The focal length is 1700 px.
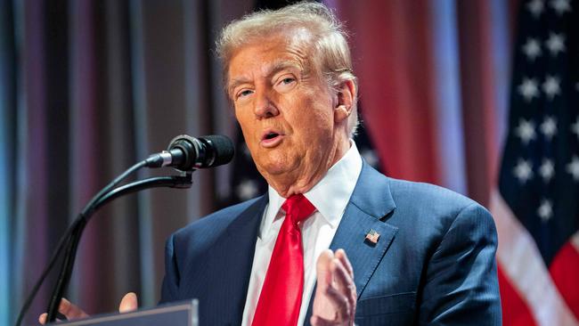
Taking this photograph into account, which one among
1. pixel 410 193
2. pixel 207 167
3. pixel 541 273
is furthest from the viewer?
pixel 541 273

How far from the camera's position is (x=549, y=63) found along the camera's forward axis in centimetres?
706

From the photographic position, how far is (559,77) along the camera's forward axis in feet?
23.0

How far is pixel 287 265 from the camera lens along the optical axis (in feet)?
15.6

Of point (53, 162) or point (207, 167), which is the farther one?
point (53, 162)

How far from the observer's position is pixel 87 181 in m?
7.71

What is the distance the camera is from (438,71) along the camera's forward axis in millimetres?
7090

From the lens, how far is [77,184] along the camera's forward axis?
7.70 meters

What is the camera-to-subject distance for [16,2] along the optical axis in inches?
315

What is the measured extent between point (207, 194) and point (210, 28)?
0.78m

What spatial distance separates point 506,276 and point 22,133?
7.70ft

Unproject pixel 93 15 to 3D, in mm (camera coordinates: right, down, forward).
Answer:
(-921, -691, 7945)

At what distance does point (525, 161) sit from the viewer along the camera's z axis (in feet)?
22.8

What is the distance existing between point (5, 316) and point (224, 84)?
2430 mm

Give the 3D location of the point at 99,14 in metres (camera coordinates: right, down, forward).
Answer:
(-0.89, -0.70, 7.97)

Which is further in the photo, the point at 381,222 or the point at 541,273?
the point at 541,273

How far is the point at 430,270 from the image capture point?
4512 mm

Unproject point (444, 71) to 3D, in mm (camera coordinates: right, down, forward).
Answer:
(650, -382, 7086)

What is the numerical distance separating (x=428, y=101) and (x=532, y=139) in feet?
1.51

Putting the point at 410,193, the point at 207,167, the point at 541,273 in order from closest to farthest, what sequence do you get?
the point at 207,167 < the point at 410,193 < the point at 541,273

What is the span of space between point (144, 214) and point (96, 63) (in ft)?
2.53

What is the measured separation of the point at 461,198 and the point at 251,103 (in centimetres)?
71

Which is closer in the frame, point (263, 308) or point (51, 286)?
point (263, 308)
